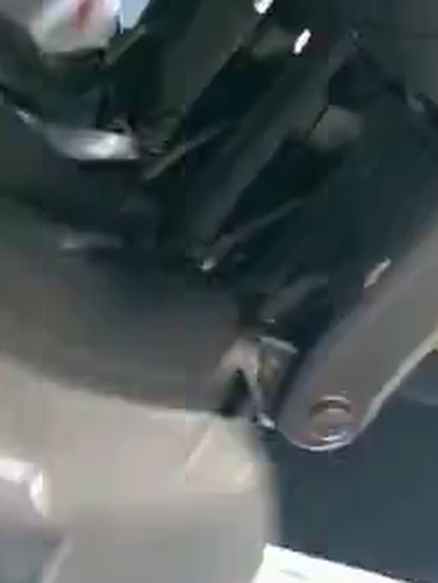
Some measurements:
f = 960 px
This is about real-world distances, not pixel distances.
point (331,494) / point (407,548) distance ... 2.2 centimetres
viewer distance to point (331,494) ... 23.9 centimetres
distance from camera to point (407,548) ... 23.4 centimetres
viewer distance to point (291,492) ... 24.0 centimetres
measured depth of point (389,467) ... 24.0 centimetres
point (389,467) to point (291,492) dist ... 2.5 centimetres
